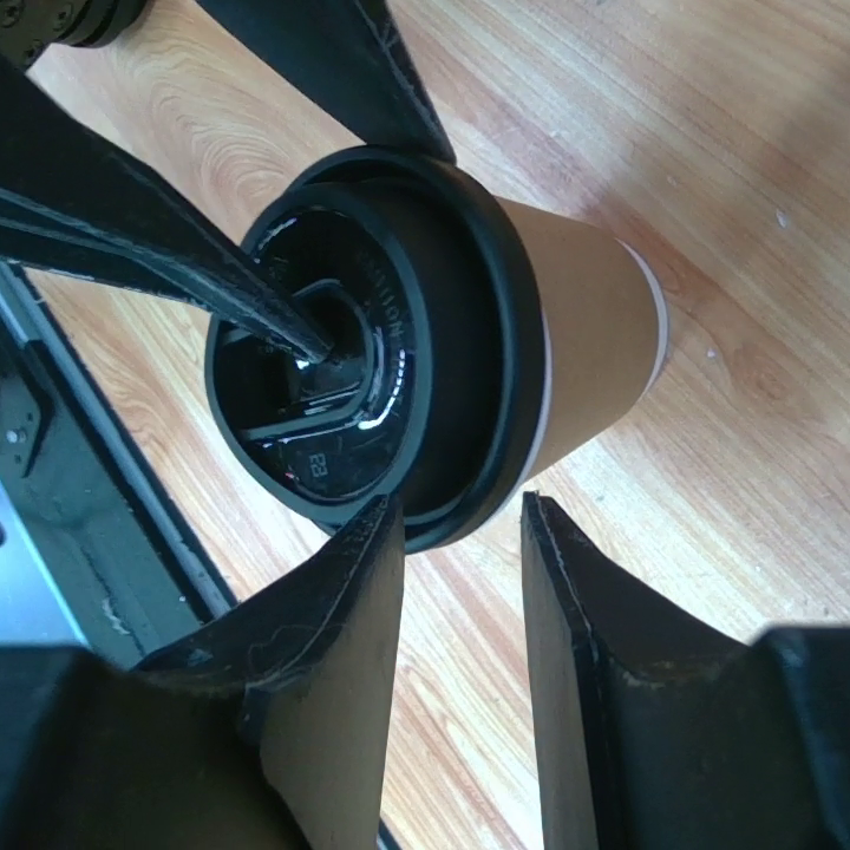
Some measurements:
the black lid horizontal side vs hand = left
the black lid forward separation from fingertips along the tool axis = 1.2 cm
